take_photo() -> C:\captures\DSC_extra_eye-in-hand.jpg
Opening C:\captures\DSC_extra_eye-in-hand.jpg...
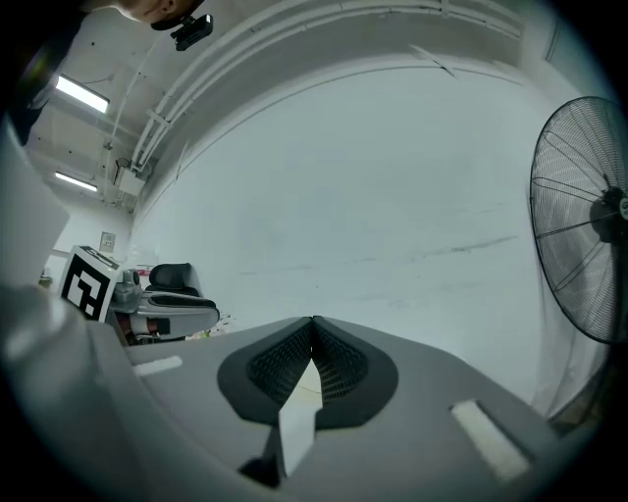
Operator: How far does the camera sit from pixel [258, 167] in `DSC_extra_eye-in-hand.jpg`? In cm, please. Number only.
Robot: 63.9
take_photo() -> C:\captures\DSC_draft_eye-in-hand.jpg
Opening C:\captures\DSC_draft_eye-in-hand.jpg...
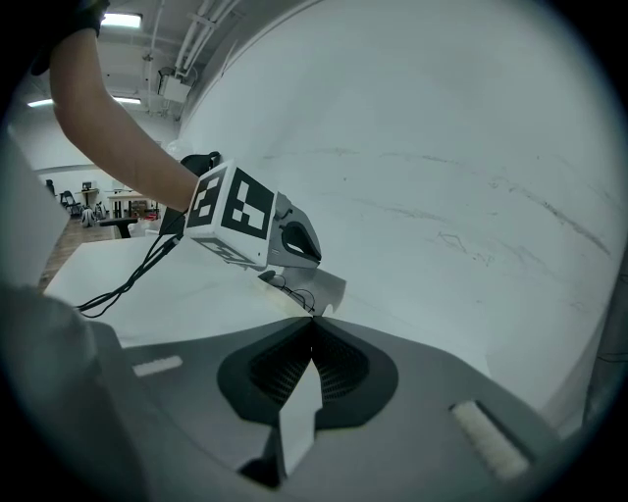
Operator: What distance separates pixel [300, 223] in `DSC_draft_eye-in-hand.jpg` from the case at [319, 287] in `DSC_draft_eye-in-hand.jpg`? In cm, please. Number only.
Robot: 20.0
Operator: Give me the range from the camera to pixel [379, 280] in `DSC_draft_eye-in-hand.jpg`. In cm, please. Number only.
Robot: 28.4
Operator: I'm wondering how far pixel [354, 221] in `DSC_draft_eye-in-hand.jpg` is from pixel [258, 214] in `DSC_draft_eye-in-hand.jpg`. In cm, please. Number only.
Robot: 21.9
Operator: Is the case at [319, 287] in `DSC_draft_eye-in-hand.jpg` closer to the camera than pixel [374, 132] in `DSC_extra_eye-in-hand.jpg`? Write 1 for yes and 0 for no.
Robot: 1
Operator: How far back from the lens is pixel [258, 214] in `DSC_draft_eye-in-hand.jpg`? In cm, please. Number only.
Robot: 13.1
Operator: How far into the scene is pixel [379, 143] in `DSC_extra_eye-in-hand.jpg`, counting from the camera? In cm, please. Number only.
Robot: 44.5
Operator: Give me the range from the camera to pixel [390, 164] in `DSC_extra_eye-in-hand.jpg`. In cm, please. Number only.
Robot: 42.1
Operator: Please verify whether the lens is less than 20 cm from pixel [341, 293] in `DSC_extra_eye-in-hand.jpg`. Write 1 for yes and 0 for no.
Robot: 0
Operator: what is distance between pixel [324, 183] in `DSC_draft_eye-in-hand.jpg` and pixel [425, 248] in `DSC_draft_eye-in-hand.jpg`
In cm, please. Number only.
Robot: 25.3
